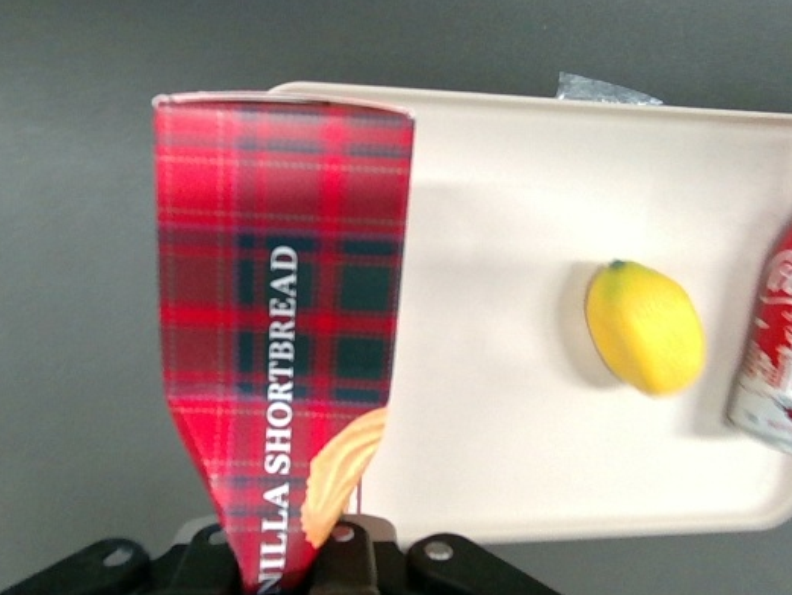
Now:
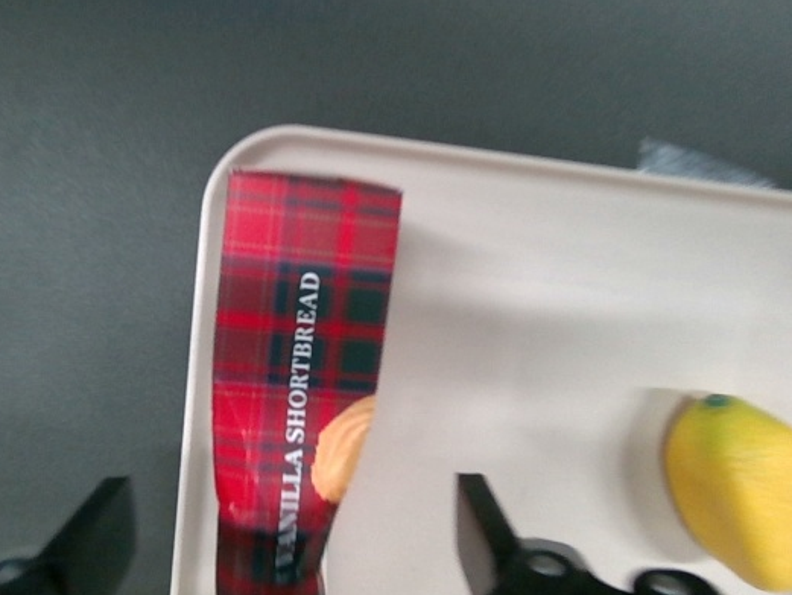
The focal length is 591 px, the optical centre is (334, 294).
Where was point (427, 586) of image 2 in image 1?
[417, 415]
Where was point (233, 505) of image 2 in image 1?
moved
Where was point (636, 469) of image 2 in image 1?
[566, 323]
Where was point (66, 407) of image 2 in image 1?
[149, 298]
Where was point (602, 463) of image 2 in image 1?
[541, 319]
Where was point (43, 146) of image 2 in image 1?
[117, 110]
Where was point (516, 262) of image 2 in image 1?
[467, 173]
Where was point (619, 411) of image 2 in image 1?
[551, 280]
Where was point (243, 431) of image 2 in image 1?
moved
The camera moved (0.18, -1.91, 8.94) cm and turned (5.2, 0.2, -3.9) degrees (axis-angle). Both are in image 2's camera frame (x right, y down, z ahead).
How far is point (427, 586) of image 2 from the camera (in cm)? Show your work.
Match in image 1: (417, 415)
Lens distortion: small
With the camera's turn undone = (417, 415) rotated by (-5.2, -0.2, 3.9) degrees = (406, 477)
Disparity in y = 477 − 586 = -109 px
Pixels from centre = 477 − 294 = 183 px
Depth = (focal length × move down − pixels from centre × move ahead) ÷ disparity = (591 × (-1.91) − 183 × 8.94) ÷ (-109) = (-1128.81 − 1636.02) ÷ (-109) = -2764.83 ÷ (-109) = 25.4 cm
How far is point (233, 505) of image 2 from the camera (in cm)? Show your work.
Match in image 1: it moved, so can't triangulate
Depth ≈ 13.5 cm
